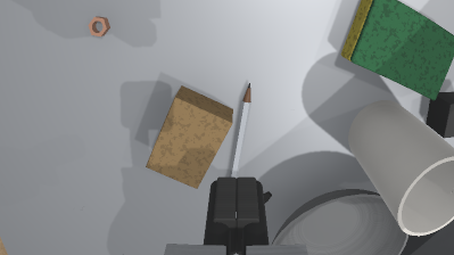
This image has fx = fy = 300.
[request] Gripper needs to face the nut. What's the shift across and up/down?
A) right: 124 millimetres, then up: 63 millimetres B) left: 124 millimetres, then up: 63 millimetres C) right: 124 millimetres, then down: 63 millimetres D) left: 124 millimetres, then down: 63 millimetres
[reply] B
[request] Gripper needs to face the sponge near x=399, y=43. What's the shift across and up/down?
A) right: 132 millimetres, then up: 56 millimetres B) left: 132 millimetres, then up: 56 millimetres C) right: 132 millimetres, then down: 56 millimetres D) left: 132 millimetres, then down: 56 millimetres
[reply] A
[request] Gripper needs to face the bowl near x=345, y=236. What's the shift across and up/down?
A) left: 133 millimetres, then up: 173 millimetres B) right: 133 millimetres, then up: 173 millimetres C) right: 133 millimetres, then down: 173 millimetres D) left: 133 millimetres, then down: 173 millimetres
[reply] C
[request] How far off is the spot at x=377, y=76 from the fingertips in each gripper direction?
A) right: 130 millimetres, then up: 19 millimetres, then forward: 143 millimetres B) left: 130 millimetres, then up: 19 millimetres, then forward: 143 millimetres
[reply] A
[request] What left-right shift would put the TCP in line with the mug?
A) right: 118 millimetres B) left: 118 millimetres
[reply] A
